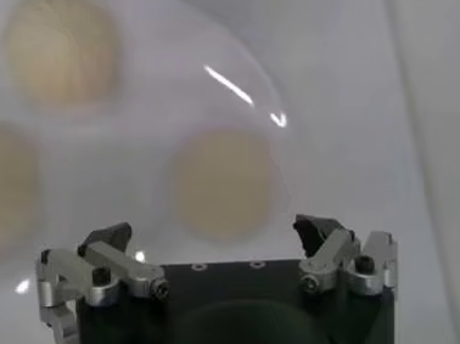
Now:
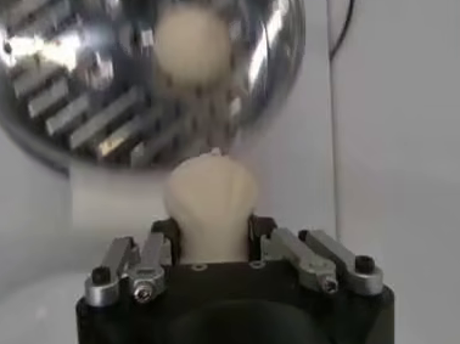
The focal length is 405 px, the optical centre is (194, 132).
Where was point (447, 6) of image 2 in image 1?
out of view
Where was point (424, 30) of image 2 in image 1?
out of view
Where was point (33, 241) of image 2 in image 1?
out of view
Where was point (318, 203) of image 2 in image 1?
out of view
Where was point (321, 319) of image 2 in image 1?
on the gripper
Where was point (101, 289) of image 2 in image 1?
on the gripper
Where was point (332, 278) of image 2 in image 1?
on the gripper
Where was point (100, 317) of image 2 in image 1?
on the gripper
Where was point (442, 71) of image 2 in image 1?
out of view
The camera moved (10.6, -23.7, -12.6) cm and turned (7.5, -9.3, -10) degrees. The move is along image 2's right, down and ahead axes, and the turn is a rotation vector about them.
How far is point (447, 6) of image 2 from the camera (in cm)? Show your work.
Match in image 1: out of view, so can't triangulate
Depth by eye ≈ 69.8 cm
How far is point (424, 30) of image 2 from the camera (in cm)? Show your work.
Match in image 1: out of view, so can't triangulate
Depth by eye ≈ 67.6 cm
